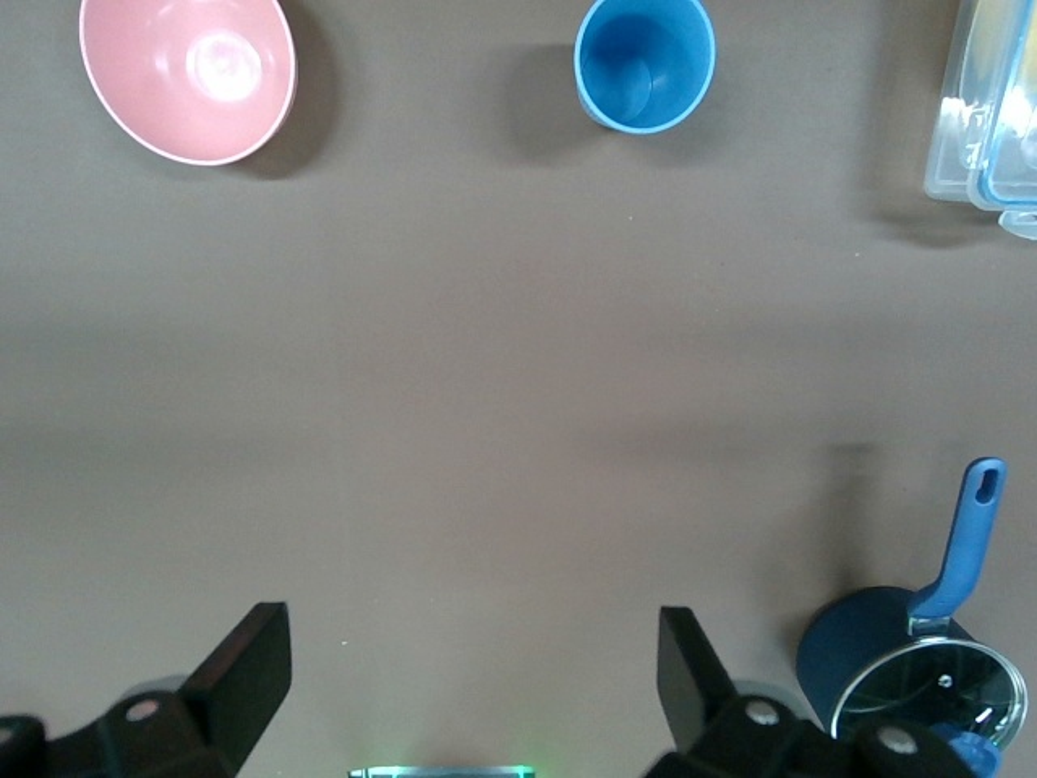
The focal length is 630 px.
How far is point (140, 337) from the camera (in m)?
0.513
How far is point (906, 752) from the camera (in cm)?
9.2
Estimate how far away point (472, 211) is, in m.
0.491
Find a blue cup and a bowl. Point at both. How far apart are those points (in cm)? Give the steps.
Blue cup: pixel (645, 52), depth ≈ 44.4 cm
Bowl: pixel (192, 76), depth ≈ 44.3 cm
Gap across the image ≈ 32.4 cm
Depth gap = 44.4 - 44.3 = 0.1 cm
Total distance = √(gap across the image² + depth gap²) = √(32.4² + 0.1²) = 32.4 cm
